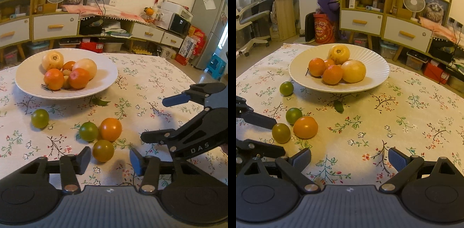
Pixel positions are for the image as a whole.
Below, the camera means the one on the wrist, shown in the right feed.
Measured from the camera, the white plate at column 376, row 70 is 26 cm away.
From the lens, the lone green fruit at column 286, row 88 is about 23 cm away.
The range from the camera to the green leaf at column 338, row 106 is 23 cm.
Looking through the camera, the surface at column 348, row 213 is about 4 cm away.
